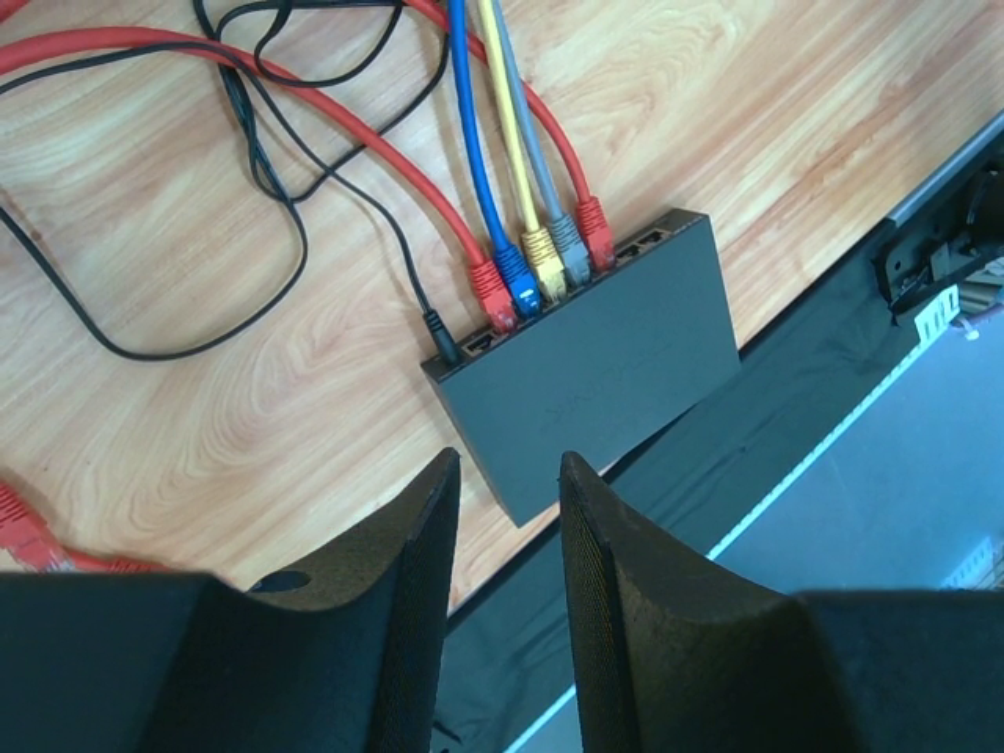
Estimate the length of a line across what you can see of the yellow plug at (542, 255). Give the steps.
Actual size: about 3.5 cm
Opposite edges: (532, 231), (561, 299)
Apparent size = sqrt((561 - 532)^2 + (299 - 231)^2) = 74 px
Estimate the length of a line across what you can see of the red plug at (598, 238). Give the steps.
Actual size: about 3.4 cm
Opposite edges: (585, 202), (610, 268)
Apparent size = sqrt((610 - 585)^2 + (268 - 202)^2) = 71 px
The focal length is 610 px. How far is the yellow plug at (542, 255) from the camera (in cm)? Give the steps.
Depth = focal length * actual size / apparent size = 610 * 3.5 / 74 = 28.9 cm
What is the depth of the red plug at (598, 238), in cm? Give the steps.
Depth = focal length * actual size / apparent size = 610 * 3.4 / 71 = 29.2 cm
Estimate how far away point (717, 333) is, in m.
0.33
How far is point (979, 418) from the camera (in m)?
0.55
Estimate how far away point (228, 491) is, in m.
0.27
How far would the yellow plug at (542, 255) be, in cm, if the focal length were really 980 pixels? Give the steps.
Depth = focal length * actual size / apparent size = 980 * 3.5 / 74 = 46.4 cm
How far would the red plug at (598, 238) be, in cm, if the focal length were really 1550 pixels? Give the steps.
Depth = focal length * actual size / apparent size = 1550 * 3.4 / 71 = 74.2 cm
